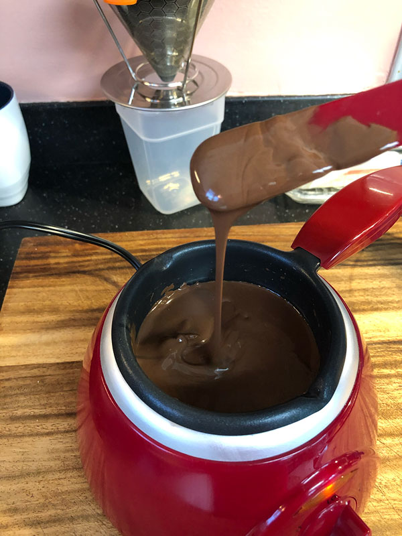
[request] Estimate depth: the white plastic container seen at (167, 123).
[reply] The depth at the white plastic container seen at (167, 123) is 0.572 m.
[request] please estimate depth for the pot rim
[reply] Seen from the camera, the pot rim lies at a depth of 0.329 m.
[request] Need the closer of pixel (246, 346) and pixel (250, 192) to the camera.
[reply] Looking at pixel (246, 346) and pixel (250, 192), what sits nearer the lens is pixel (250, 192).
[request] nearer the camera? pixel (261, 65) or pixel (340, 124)
[reply] Of pixel (261, 65) and pixel (340, 124), nearest the camera position is pixel (340, 124).
[request] Distance between the pot rim seen at (230, 443) and the white plastic container seen at (167, 123) please
[reply] The distance separating the pot rim seen at (230, 443) and the white plastic container seen at (167, 123) is roughly 0.315 m.
[request] Next, the distance between pixel (261, 65) and pixel (246, 346).
[reply] The 3D distance between pixel (261, 65) and pixel (246, 346) comes to 0.296 m.
